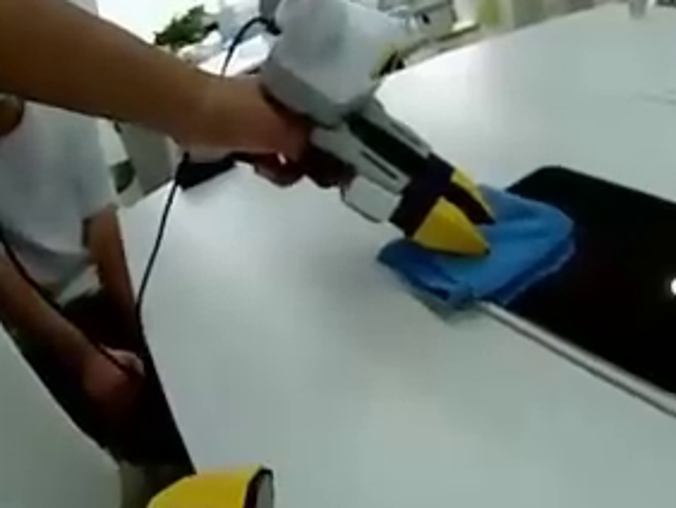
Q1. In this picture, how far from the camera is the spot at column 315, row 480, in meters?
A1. about 0.240 m

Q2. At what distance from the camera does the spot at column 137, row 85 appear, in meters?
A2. about 0.304 m

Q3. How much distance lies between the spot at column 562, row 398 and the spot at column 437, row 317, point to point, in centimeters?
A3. about 10.1 cm

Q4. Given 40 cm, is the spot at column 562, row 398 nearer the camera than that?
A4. yep

